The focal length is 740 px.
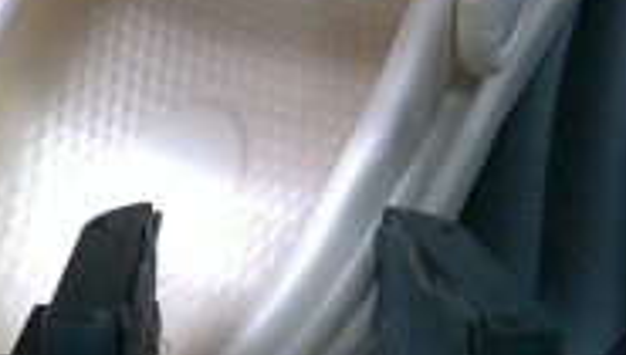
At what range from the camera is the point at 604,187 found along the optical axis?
0.17 m

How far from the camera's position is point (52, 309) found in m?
0.07

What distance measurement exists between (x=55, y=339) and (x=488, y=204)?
4.54 inches

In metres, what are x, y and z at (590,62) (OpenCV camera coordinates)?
(0.062, -0.026, 0.179)

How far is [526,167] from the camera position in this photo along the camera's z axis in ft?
0.56

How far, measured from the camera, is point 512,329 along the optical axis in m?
0.07

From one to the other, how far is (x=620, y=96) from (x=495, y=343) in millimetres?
116

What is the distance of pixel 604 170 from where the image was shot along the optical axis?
0.545 ft

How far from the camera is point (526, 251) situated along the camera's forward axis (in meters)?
0.16

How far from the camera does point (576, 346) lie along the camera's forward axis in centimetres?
15.2

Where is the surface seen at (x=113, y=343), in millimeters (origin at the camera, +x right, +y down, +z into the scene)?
(-20, 17, 71)

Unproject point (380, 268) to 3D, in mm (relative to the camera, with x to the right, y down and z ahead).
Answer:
(10, 14, 113)

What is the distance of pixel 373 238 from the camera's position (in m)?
0.13

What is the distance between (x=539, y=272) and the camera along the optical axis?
15.9 cm
